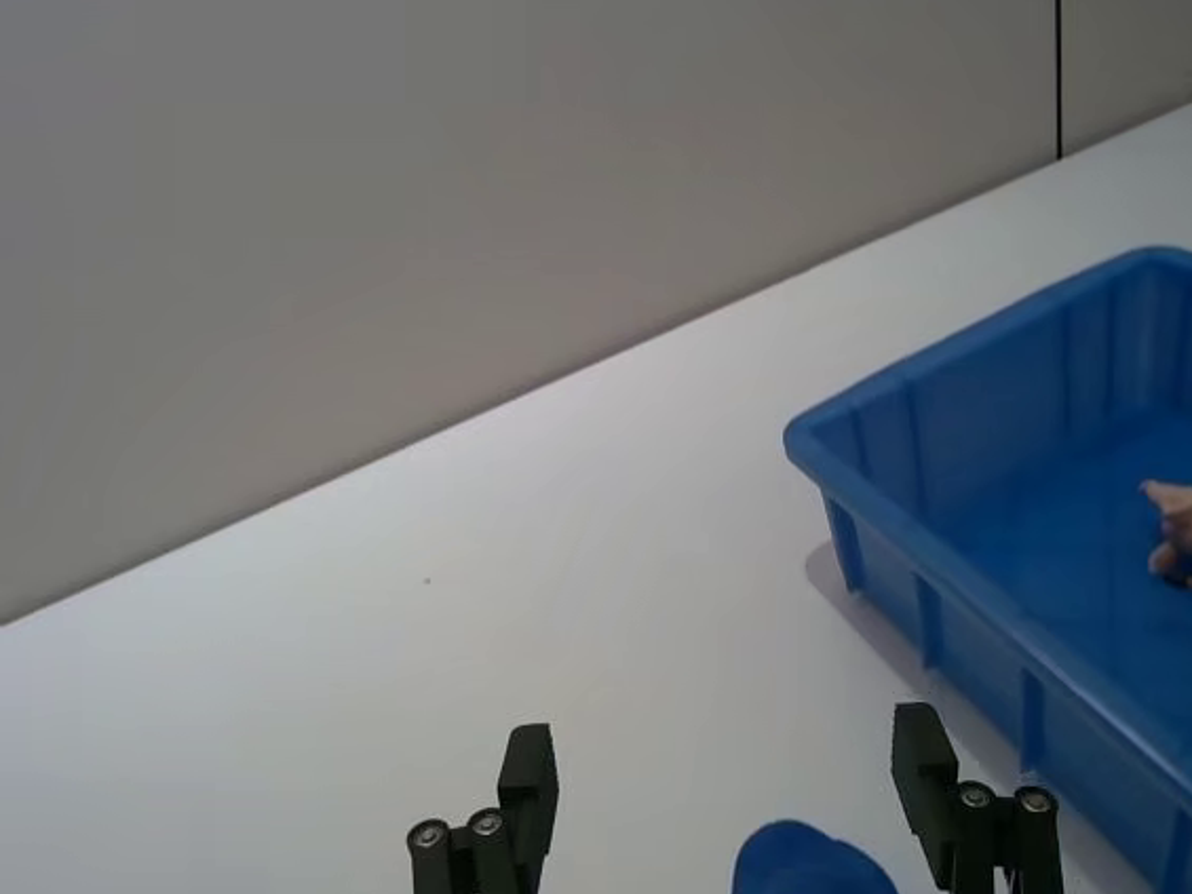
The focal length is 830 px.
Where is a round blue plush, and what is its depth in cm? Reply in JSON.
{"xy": [815, 878], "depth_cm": 19.5}
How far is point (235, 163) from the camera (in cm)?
39.6
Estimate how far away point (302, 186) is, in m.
0.412
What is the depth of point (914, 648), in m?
0.283
